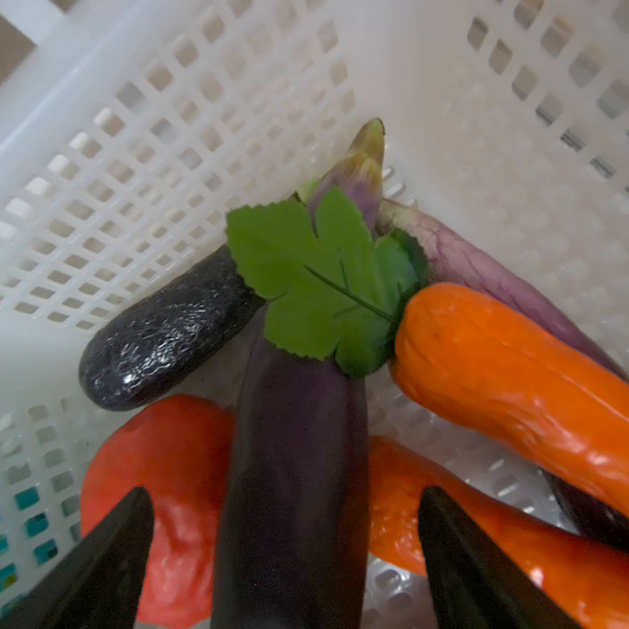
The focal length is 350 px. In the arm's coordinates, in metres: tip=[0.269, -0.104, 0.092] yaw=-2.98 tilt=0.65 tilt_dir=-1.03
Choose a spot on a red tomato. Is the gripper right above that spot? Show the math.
Red tomato: at (167, 453)
Where the gripper would land: (282, 507)
Error right in the picture ≈ -0.047 m
Error up in the picture ≈ 0.006 m
Picture right, in the arm's axes = (cos(yaw), sin(yaw)) = (cos(-2.98), sin(-2.98)) = (-0.987, -0.161)
Picture up, in the arm's axes = (-sin(yaw), cos(yaw)) = (0.161, -0.987)
Move = error right × picture right + error up × picture up = -0.047 × (-0.987, -0.161) + 0.006 × (0.161, -0.987) = (0.047, 0.002) m
New position = tip + move = (0.269, -0.104) + (0.047, 0.002) = (0.316, -0.102) m
Length of the move = √(0.047² + 0.002²) = 0.047 m
Lined up (within 0.02 m)? 0.047 ≥ 0.02, so no
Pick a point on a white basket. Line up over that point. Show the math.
White basket: at (579, 138)
Where the gripper would land: (282, 507)
Error right in the picture ≈ 0.081 m
Error up in the picture ≈ 0.092 m
Picture right, in the arm's axes = (cos(yaw), sin(yaw)) = (cos(-2.98), sin(-2.98)) = (-0.987, -0.161)
Picture up, in the arm's axes = (-sin(yaw), cos(yaw)) = (0.161, -0.987)
Move = error right × picture right + error up × picture up = 0.081 × (-0.987, -0.161) + 0.092 × (0.161, -0.987) = (-0.065, -0.104) m
New position = tip + move = (0.269, -0.104) + (-0.065, -0.104) = (0.204, -0.208) m
Length of the move = √((-0.065)² + (-0.104)²) = 0.123 m
Already lined up (within 0.02 m)? 0.123 ≥ 0.02, so no
